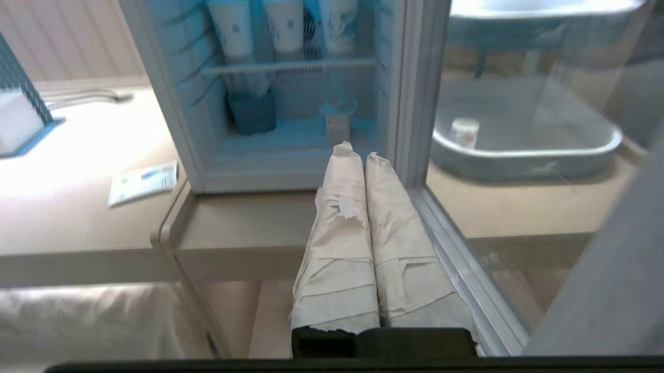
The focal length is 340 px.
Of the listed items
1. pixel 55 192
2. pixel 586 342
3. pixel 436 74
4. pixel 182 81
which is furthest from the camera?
pixel 55 192

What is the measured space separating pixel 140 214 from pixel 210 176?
142mm

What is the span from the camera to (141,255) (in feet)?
1.767

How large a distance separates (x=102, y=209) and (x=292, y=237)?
1.185 feet

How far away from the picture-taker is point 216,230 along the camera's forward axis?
554 millimetres

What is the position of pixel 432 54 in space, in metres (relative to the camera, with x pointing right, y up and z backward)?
(0.111, 0.150, -0.376)

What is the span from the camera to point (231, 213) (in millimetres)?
582

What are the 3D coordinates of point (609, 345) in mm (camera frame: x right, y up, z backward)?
(156, -89, -190)

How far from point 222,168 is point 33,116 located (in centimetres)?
61.8

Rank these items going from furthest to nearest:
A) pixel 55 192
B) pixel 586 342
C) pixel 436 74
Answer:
pixel 55 192 → pixel 436 74 → pixel 586 342

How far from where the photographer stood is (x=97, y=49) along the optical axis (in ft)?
3.314

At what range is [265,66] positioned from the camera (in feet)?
1.782

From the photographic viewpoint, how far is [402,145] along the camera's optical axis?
0.468 meters

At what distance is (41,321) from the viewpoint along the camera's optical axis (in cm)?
85.3

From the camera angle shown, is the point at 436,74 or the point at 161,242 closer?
the point at 436,74

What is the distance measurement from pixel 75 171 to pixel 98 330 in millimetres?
420

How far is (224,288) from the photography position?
73.6 centimetres

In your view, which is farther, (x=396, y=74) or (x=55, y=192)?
(x=55, y=192)

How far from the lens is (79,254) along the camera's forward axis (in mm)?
531

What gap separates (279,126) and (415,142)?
1.105 ft

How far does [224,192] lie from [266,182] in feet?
0.293

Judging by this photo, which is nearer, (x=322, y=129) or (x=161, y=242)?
(x=161, y=242)

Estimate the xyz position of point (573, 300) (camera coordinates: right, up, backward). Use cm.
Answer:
(15.2, -7.2, -21.3)
